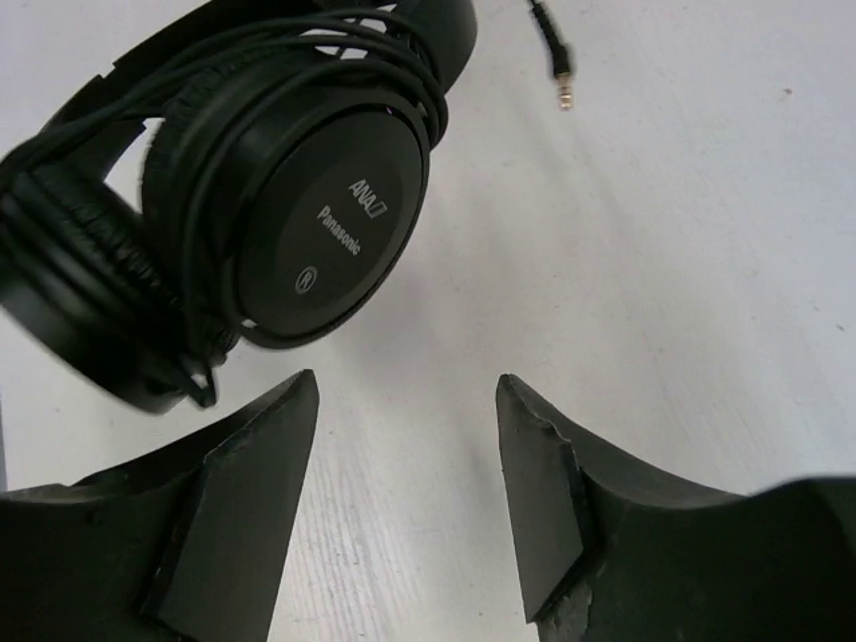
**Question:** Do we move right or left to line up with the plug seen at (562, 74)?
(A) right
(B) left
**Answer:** A

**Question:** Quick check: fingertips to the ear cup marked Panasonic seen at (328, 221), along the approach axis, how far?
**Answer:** 1.7 cm

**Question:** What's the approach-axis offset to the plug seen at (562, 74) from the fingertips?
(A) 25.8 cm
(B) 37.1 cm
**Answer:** A

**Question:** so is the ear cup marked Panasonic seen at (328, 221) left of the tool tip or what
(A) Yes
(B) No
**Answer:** A

